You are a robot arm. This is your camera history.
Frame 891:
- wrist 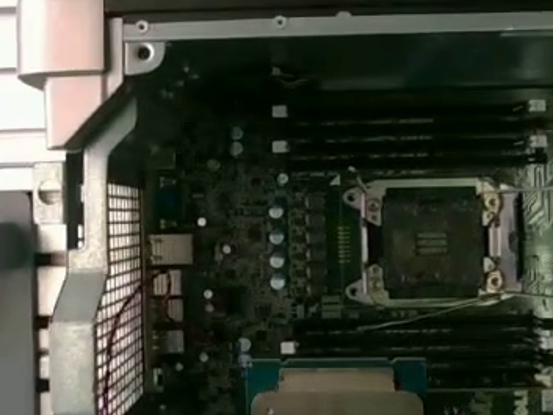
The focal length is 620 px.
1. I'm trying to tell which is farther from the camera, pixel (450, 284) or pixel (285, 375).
pixel (450, 284)
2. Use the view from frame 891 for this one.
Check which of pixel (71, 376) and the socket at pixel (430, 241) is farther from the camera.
the socket at pixel (430, 241)
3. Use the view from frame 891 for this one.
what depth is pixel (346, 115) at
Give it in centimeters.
36.9 centimeters
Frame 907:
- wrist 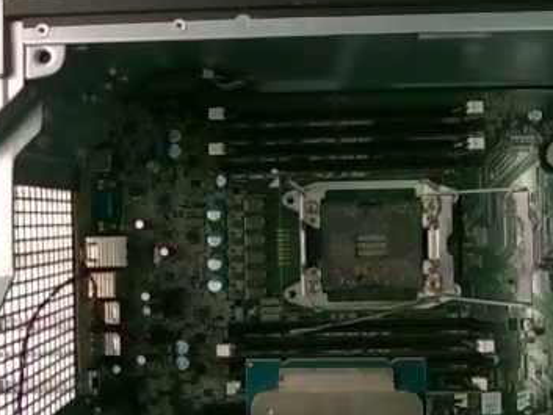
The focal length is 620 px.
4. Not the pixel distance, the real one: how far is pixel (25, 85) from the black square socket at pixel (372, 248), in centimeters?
21.2 centimeters
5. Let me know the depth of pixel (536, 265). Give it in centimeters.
36.1 centimeters
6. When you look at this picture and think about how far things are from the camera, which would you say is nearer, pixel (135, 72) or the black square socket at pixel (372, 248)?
pixel (135, 72)
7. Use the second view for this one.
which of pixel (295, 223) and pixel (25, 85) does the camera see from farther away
pixel (295, 223)
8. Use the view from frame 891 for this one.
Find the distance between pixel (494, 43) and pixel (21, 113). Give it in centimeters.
28.9 centimeters
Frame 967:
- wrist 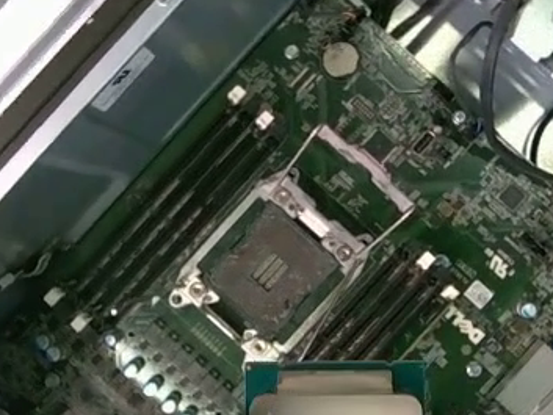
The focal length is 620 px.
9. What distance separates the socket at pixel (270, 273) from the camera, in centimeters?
34.9 centimeters
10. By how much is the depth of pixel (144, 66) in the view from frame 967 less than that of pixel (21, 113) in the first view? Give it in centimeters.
14.9 centimeters
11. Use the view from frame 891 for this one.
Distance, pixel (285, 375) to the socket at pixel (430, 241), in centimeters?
22.3 centimeters
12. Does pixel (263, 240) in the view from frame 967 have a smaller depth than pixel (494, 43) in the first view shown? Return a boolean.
false
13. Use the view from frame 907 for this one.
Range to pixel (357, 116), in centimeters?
36.7 centimeters
